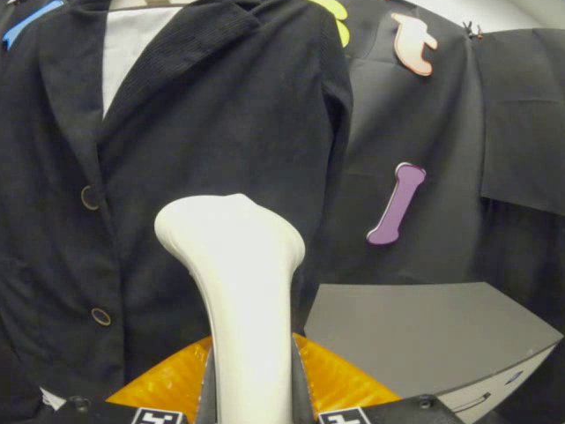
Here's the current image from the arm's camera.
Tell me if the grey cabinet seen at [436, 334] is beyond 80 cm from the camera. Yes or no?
no
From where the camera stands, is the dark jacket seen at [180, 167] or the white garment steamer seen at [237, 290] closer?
the white garment steamer
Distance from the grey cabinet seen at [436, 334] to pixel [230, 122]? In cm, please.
42.4 cm
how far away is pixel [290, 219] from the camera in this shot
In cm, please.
24.3 cm
